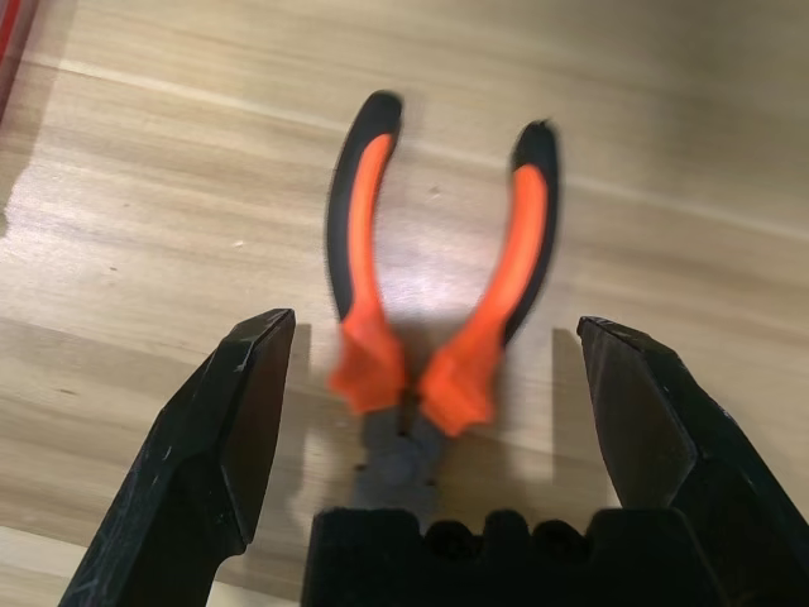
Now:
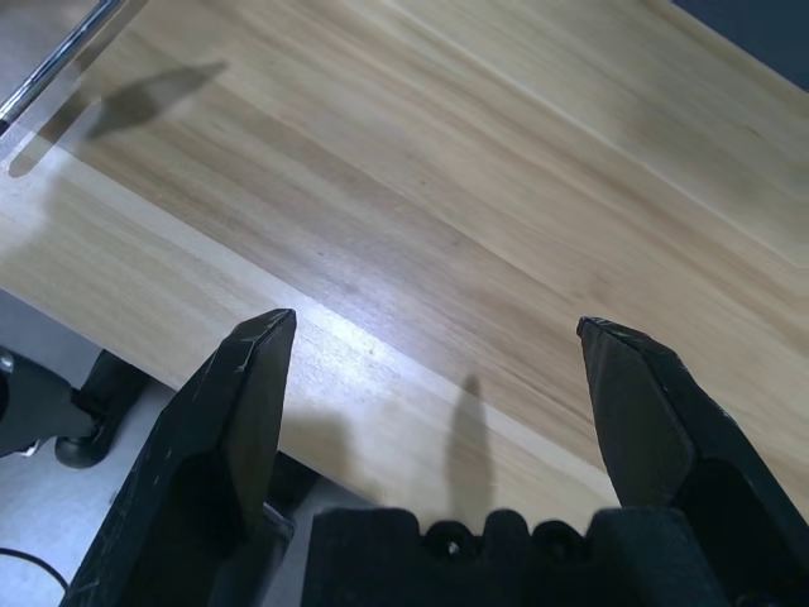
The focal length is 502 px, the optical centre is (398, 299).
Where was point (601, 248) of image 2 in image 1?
hidden
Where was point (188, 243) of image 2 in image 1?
hidden
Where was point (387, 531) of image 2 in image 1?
on the gripper
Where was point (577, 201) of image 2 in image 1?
hidden
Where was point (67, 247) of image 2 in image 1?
out of view
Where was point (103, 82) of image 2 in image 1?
out of view
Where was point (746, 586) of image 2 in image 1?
on the gripper
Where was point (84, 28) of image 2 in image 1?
out of view
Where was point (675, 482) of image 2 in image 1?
on the gripper
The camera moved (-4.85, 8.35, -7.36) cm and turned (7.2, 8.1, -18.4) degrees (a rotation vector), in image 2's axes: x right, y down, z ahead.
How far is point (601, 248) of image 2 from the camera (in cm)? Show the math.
Match in image 1: hidden, so can't triangulate
Depth by eye ≈ 21.0 cm
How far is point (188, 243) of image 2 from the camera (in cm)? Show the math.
Match in image 1: hidden, so can't triangulate
Depth by eye ≈ 18.7 cm
